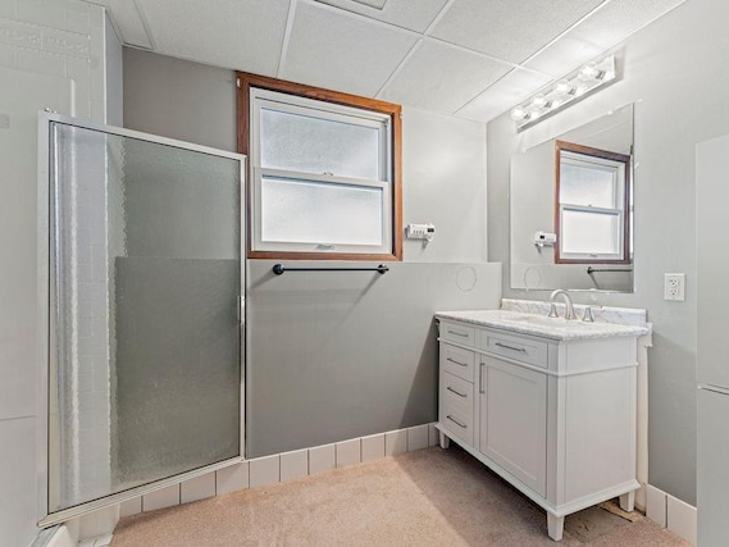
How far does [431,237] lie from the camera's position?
2470 mm

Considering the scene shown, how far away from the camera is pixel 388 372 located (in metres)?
2.29

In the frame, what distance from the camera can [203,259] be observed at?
1.84 metres

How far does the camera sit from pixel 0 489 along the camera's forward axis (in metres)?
1.44

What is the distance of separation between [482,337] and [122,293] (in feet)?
5.87

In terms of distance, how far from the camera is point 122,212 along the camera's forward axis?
1.65 meters

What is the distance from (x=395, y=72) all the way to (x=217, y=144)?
1093mm

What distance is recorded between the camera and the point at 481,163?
2683 mm

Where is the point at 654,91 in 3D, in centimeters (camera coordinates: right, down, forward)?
(138, -87, 165)

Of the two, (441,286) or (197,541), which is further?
(441,286)

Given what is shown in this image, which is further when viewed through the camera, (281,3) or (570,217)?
(570,217)

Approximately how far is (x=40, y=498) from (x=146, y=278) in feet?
3.02

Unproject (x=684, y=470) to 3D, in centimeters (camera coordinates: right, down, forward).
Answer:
(138, 85, 149)

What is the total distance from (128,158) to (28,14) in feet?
2.14

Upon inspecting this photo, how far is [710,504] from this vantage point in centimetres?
106

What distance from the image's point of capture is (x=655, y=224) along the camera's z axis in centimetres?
164

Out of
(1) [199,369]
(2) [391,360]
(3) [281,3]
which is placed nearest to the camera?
(3) [281,3]

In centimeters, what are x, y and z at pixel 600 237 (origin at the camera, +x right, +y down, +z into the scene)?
(131, -20, 193)

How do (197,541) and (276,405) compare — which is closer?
(197,541)

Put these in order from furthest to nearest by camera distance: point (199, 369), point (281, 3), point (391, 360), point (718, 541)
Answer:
1. point (391, 360)
2. point (199, 369)
3. point (281, 3)
4. point (718, 541)

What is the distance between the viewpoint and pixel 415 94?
2.27 meters

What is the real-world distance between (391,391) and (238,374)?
95 centimetres

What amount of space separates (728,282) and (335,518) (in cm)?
179
